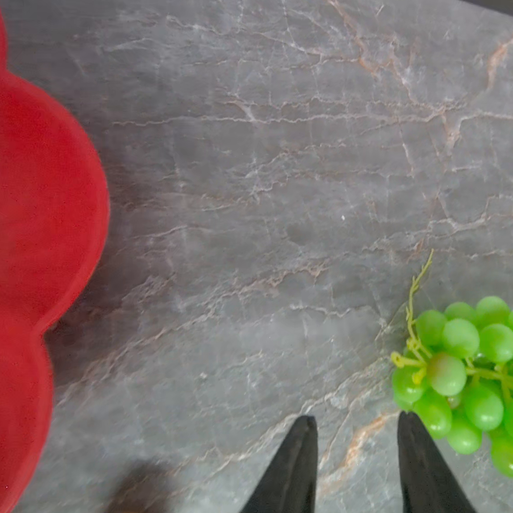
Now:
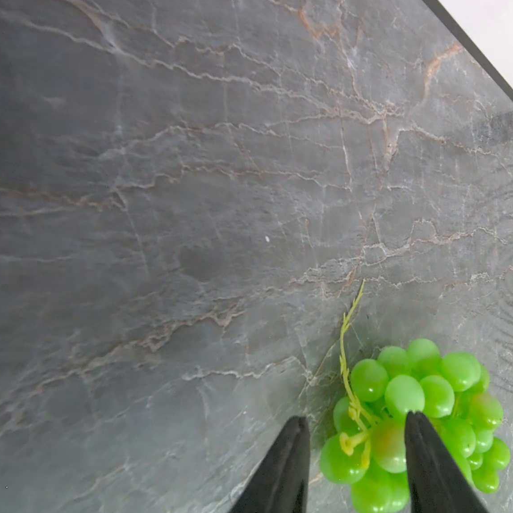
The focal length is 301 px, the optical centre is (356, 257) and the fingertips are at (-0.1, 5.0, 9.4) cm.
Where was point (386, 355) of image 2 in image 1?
[450, 309]
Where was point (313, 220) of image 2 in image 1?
[379, 203]
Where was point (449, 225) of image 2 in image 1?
out of view
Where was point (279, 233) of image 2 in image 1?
[352, 213]
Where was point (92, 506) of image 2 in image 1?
[244, 372]
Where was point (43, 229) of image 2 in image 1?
[222, 216]
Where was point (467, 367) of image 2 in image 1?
out of view
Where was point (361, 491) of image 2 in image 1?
[421, 410]
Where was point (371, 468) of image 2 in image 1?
[427, 391]
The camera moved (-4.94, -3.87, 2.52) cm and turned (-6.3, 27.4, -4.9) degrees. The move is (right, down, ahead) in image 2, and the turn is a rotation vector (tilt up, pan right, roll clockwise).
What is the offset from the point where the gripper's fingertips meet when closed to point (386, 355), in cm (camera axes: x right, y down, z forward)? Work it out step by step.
Same point in image 1: (450, 309)
Lens distortion: small
With the camera's turn undone = (450, 309) rotated by (6.3, -27.4, 4.9) degrees = (299, 275)
Parallax in x = 299 − 386 = -87 px
Pixels from centre = 299 − 356 = -57 px
Depth = (focal length × move right − pixels from centre × move ahead) ÷ parallax = (301 × (-4.94) − (-57) × 2.52) ÷ (-87) = (-1486.94 − (-143.64)) ÷ (-87) = -1343.3 ÷ (-87) = 15.4 cm
Right of the camera ≈ 1.5 cm
Down from the camera ≈ 4.7 cm
Offset = (right, down, depth) − fingertips = (1.5, 4.7, 15.4) − (-0.1, 5.0, 9.4) = (1.6, -0.3, 6.0) cm
Between the fingers? no
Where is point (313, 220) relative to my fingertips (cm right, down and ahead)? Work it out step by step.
Same point in image 1: (379, 203)
Lens distortion: small
With the camera's turn undone = (379, 203) rotated by (6.3, -27.4, 4.9) degrees = (233, 157)
Parallax in x = 233 − 313 = -80 px
Pixels from centre = 233 − 356 = -123 px
Depth = (focal length × move right − pixels from centre × move ahead) ÷ parallax = (301 × (-4.94) − (-123) × 2.52) ÷ (-80) = (-1486.94 − (-309.96)) ÷ (-80) = -1176.98 ÷ (-80) = 14.7 cm
Right of the camera = (x − centre x) × depth ÷ focal length = (313 − 356) × 14.7 ÷ 301 = -2.1 cm
Down from the camera = (y − centre y) × depth ÷ focal length = (220 − 257) × 14.7 ÷ 301 = -1.8 cm
Offset = (right, down, depth) − fingertips = (-2.1, -1.8, 14.7) − (-0.1, 5.0, 9.4) = (-2.0, -6.8, 5.3) cm
Between the fingers? no
